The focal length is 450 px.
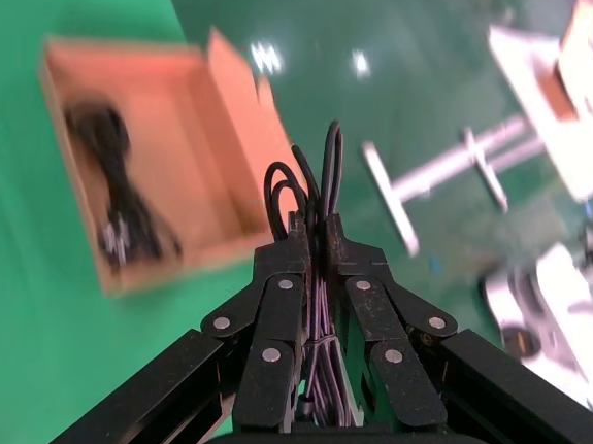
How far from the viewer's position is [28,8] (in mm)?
478

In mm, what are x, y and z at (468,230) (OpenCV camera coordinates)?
(846, 41, 2230)

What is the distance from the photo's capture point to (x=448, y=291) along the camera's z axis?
6.334 feet

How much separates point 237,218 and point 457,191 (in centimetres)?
200.2

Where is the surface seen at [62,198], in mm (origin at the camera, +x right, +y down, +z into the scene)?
(-224, -23, 423)

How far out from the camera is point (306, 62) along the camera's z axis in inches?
76.36

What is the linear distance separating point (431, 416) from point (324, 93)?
1.954 m

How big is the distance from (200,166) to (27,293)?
0.773 ft

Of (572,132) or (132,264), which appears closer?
(132,264)

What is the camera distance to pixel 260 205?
1.676 ft

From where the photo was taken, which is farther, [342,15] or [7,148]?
[342,15]

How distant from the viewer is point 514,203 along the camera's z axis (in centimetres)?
265.1

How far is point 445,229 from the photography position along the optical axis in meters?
2.106

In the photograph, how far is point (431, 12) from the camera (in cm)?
288.2

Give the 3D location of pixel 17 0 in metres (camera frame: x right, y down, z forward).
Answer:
(-0.302, -0.239, 0.473)

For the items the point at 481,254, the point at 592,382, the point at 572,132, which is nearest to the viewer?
the point at 572,132

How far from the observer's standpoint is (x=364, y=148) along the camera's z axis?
77.38 inches

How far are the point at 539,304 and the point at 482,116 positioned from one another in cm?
139.7

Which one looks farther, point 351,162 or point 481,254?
point 481,254

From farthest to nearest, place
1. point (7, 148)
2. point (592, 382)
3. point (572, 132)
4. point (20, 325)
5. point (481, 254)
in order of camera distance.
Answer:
point (481, 254) > point (592, 382) > point (572, 132) > point (7, 148) > point (20, 325)

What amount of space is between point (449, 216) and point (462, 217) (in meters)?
0.113

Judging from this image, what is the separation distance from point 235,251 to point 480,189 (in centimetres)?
225.7

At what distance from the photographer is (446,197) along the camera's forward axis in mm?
2234
